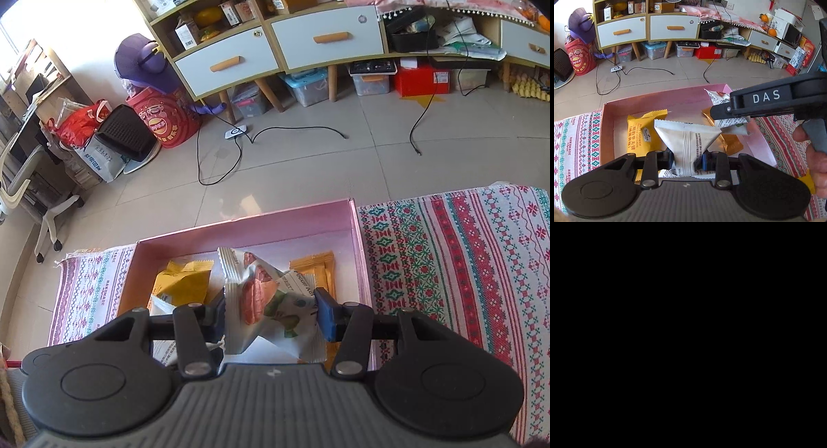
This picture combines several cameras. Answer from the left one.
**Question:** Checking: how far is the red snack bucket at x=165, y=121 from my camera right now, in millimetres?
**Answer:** 1057 mm

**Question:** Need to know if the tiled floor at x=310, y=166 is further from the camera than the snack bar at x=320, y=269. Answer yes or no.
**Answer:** yes

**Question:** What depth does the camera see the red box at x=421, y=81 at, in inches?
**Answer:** 29.2 in

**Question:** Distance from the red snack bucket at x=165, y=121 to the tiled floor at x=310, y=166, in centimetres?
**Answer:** 75.4 cm

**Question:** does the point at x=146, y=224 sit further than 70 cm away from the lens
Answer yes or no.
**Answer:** yes

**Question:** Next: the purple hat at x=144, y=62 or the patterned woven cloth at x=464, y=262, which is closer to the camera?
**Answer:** the patterned woven cloth

